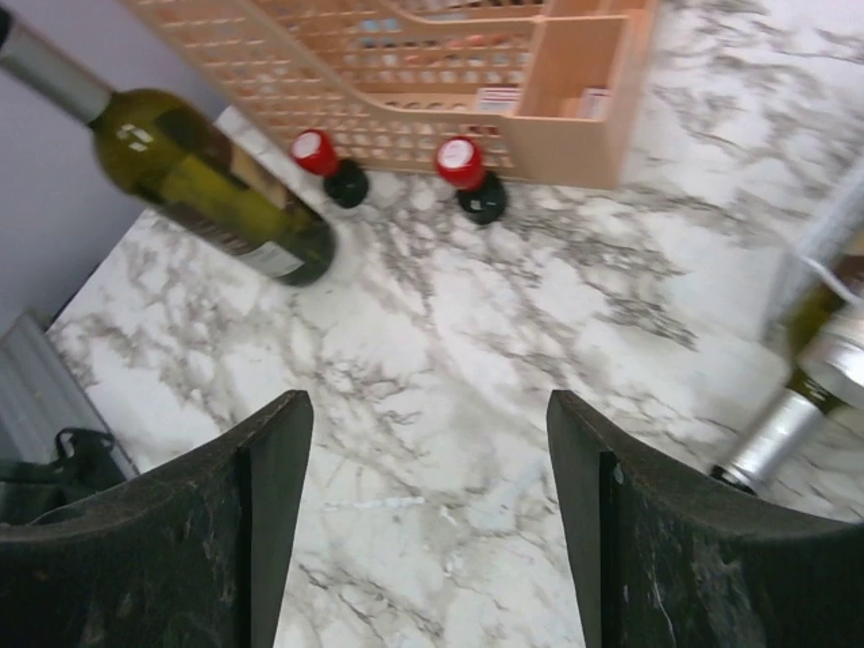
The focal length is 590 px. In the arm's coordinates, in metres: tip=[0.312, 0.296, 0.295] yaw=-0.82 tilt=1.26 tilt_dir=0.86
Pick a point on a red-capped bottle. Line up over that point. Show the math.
Red-capped bottle: at (312, 149)
Spot straight below the gripper: (587, 495)
Gap right in the picture ≈ -0.184 m
Gap up in the picture ≈ 0.273 m
Picture right, in the arm's axes = (cos(yaw), sin(yaw)) = (cos(-0.82), sin(-0.82)) = (0.682, -0.731)
Picture up, in the arm's axes = (-sin(yaw), cos(yaw)) = (0.731, 0.682)
Move = gap right × picture right + gap up × picture up = -0.184 × (0.682, -0.731) + 0.273 × (0.731, 0.682) = (0.074, 0.321) m
Goal = tip + move = (0.312, 0.296) + (0.074, 0.321) = (0.386, 0.617) m
Length of the move = √(0.074² + 0.321²) = 0.329 m
Lined up before the move (within 0.02 m)? 0.329 ≥ 0.02, so no
